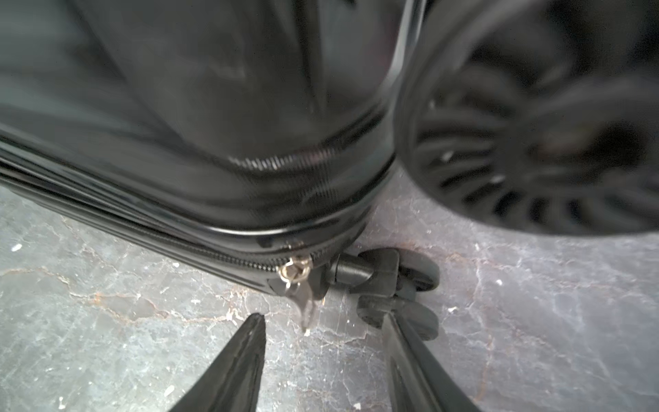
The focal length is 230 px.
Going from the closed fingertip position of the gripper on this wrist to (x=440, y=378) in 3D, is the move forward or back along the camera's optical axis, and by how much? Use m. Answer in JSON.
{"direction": "back", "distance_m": 0.032}

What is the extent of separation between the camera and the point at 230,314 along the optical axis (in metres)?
0.188

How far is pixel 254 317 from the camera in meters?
0.088

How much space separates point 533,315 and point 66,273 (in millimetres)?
403

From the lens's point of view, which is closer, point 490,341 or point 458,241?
point 490,341

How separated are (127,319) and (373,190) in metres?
0.229

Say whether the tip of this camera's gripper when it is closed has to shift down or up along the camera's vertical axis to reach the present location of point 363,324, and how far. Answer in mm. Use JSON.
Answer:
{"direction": "down", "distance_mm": 39}

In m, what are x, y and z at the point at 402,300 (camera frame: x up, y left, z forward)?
(-0.060, -0.050, 0.147)

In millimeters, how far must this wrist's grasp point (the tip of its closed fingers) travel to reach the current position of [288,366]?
98

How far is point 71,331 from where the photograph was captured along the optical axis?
0.187m

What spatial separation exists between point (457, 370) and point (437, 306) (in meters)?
0.039

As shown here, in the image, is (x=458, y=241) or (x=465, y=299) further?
(x=458, y=241)

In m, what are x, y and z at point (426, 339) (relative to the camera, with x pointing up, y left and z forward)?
(-0.088, -0.070, 0.157)

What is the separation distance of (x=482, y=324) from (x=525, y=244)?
86 millimetres

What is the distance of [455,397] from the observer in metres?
0.057

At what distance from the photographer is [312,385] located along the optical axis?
16.0cm

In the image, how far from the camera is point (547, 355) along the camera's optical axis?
16.3 centimetres

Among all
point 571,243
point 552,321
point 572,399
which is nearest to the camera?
point 572,399

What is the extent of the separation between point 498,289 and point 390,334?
0.153 m

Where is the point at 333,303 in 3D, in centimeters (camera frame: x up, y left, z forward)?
(-7.8, -0.7, 18.8)

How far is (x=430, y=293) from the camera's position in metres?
0.189

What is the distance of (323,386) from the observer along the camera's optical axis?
0.159 metres

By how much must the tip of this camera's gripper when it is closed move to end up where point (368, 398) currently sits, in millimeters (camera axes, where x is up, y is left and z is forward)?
(-73, -29, 60)

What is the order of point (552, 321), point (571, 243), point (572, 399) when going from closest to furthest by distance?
point (572, 399) < point (552, 321) < point (571, 243)

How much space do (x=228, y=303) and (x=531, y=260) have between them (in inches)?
10.29

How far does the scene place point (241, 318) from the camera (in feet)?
0.610

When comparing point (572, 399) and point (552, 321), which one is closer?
point (572, 399)
